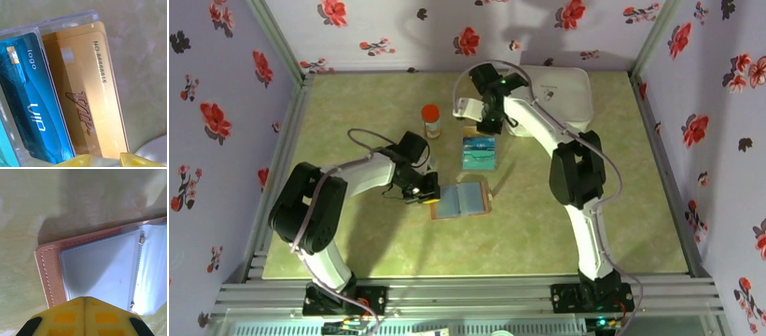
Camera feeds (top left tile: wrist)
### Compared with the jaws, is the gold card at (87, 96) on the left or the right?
Left.

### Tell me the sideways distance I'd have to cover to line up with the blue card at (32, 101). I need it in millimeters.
Left by 48 millimeters.

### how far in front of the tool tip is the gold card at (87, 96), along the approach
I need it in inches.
About 1.7 inches.

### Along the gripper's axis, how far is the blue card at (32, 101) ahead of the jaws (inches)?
About 1.7 inches.

